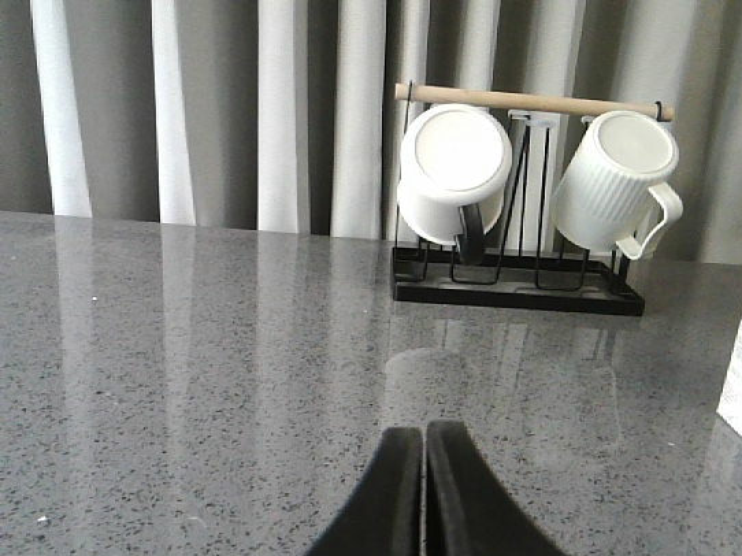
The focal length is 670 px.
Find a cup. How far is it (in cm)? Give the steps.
Pixel: (622, 165)
Opposite edges: (594, 250), (657, 124)
Span in the image = √((657 - 594)² + (250 - 124)²) = 141 px
Physical span ≈ 11.5 cm
Distance = focal length · physical span / span in the image = 670 · 11.5 / 141 = 54.6 cm
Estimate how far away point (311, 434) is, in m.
0.366
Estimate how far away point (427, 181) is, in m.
0.512
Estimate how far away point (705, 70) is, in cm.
76.4
